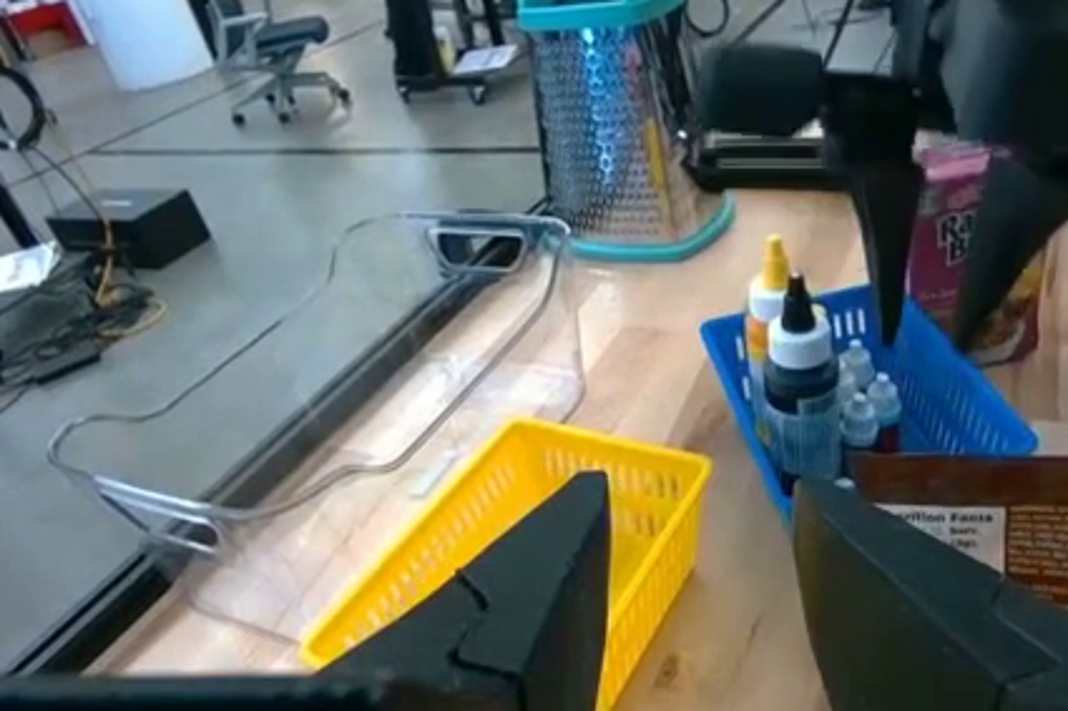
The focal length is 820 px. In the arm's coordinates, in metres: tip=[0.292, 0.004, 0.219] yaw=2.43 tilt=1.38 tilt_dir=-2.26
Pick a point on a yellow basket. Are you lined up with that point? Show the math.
Yellow basket: pixel (657, 553)
Going straight down, the gripper lands: below the picture
Error right in the picture ~ -0.015 m
Error up in the picture ~ 0.154 m
Picture right, in the arm's axes = (cos(yaw), sin(yaw)) = (cos(2.43), sin(2.43)) = (-0.757, 0.653)
Picture up, in the arm's axes = (-sin(yaw), cos(yaw)) = (-0.653, -0.757)
Move = error right * picture right + error up * picture up = -0.015 * (-0.757, 0.653) + 0.154 * (-0.653, -0.757) = (-0.089, -0.126) m
Target = tip + move = (0.292, 0.004) + (-0.089, -0.126) = (0.203, -0.122) m
Length of the move = sqrt((-0.089)**2 + (-0.126)**2) = 0.154 m
Lined up (within 0.02 m)? 0.154 >= 0.02, so no
